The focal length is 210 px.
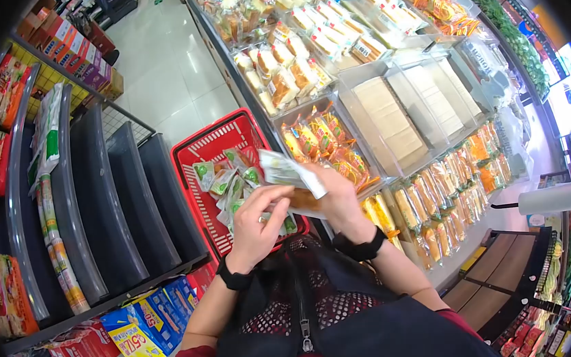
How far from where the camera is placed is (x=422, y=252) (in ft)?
1.530

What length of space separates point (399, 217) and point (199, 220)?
63.6 centimetres

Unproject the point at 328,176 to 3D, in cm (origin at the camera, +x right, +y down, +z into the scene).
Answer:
(6.6, -0.3, 31.7)

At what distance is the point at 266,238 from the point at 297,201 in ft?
0.444

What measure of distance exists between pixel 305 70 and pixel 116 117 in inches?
47.00

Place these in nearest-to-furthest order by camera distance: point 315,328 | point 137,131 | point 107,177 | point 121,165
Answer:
1. point 315,328
2. point 107,177
3. point 121,165
4. point 137,131

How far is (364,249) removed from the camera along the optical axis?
311mm

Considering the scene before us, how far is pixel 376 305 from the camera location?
0.602 feet

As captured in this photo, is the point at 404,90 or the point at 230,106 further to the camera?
the point at 230,106

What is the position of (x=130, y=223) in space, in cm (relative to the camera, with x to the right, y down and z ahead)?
(-94.6, 25.1, 100.5)

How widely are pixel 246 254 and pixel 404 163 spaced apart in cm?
49.7

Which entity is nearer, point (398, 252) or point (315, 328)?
point (315, 328)

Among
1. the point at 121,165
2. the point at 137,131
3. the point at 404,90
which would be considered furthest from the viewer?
the point at 137,131

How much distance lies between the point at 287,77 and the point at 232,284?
49.3cm

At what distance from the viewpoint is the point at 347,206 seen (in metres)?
0.306

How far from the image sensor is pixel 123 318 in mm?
462

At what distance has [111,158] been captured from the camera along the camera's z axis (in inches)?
40.71

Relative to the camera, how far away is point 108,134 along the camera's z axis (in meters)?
0.977

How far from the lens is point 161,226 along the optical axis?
91.2 cm

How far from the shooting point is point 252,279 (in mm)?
266

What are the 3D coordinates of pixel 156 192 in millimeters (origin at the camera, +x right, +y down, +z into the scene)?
(-970, 87, 1360)

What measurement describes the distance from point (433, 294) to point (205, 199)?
0.753m

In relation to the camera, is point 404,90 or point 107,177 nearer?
point 404,90
